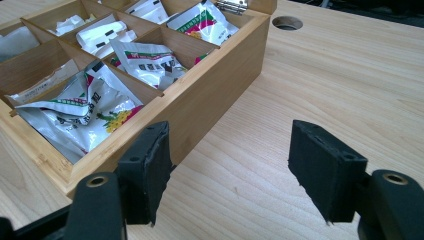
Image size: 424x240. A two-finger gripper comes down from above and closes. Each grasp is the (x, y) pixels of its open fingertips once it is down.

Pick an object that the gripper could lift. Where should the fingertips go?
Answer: [[31, 100], [51, 125]]

